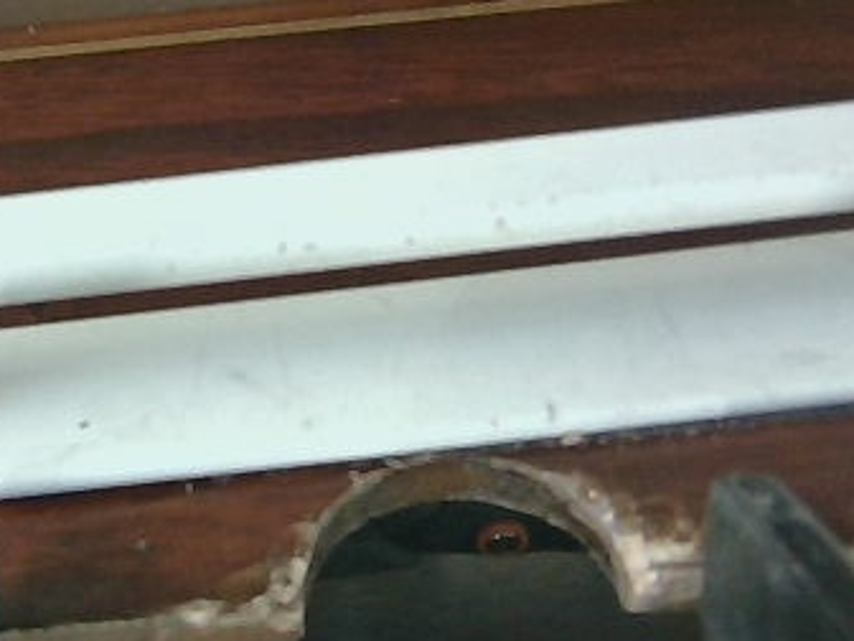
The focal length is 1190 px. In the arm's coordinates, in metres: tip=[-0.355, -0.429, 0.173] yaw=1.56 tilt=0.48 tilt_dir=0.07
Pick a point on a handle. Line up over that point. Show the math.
Handle: at (852, 156)
Spot straight below the gripper: (346, 430)
Offset right in the picture ≈ 0.071 m
Offset up in the picture ≈ 0.031 m
Picture right, in the arm's axes = (cos(yaw), sin(yaw)) = (cos(1.56), sin(1.56)) = (0.011, 1.000)
Picture up, in the arm's axes = (-sin(yaw), cos(yaw)) = (-1.000, 0.011)
Move = offset right × picture right + offset up × picture up = 0.071 × (0.011, 1.000) + 0.031 × (-1.000, 0.011) = (-0.030, 0.071) m
New position = tip + move = (-0.355, -0.429) + (-0.030, 0.071) = (-0.385, -0.358) m
Distance to move = √((-0.030)² + 0.071²) = 0.077 m
Lined up before the move (within 0.02 m)? 0.077 ≥ 0.02, so no
